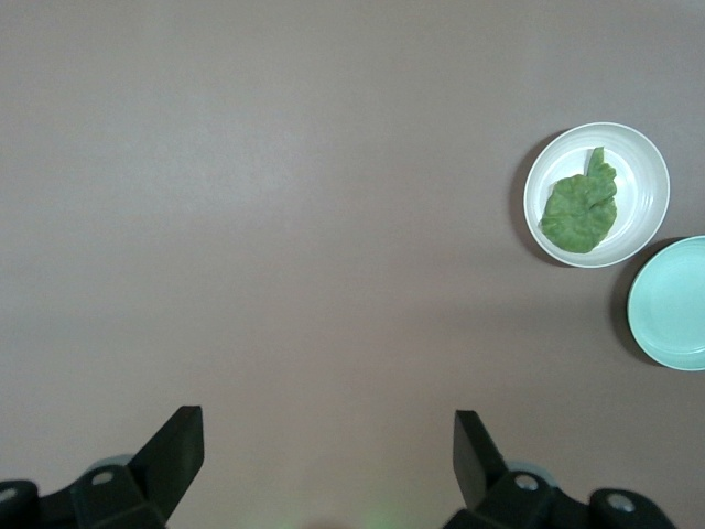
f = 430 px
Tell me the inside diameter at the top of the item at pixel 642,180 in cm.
18 centimeters.
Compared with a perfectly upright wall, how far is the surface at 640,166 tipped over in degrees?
73 deg.
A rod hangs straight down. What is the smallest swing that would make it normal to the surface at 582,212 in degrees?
6 deg.
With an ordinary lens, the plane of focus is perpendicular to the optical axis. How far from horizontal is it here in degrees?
9 deg.
